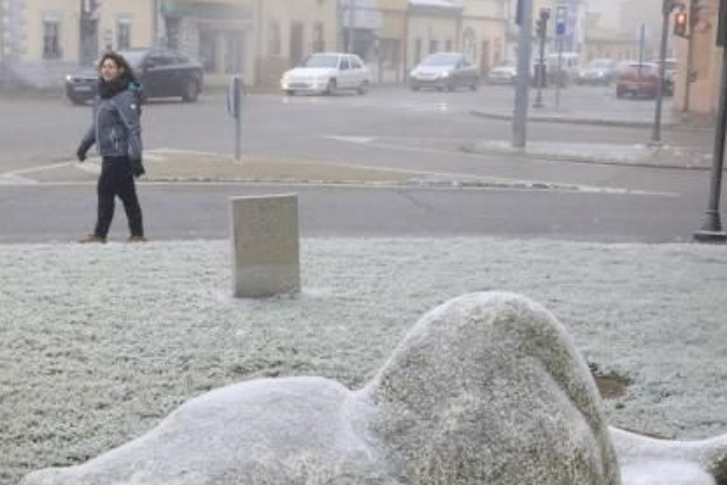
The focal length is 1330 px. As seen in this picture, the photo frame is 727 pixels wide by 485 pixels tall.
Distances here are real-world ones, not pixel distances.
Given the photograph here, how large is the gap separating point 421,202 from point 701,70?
2314 cm

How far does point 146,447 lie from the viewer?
3233mm

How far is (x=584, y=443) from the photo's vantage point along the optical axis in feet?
10.9

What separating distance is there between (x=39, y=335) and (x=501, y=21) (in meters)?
71.8

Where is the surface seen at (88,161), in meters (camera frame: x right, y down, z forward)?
(-3.97, -1.16, 19.17)

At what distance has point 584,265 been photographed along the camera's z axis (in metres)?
10.1

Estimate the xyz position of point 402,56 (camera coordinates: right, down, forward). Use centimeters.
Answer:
(181, -886, 6496)

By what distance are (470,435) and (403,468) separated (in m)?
0.18

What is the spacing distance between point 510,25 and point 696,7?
2030 inches

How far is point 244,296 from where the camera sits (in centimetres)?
836

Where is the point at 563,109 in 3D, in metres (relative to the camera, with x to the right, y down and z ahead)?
(6.09, -4.04, 41.54)

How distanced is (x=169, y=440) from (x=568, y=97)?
49.7 m

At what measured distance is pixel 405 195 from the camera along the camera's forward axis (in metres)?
16.3

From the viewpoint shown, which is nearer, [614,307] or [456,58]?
[614,307]

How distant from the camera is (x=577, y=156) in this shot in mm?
23029

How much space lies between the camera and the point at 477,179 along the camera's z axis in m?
18.3

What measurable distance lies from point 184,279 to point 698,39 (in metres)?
29.9

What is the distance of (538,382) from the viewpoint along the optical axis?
10.9 ft

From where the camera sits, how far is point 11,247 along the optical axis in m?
10.3
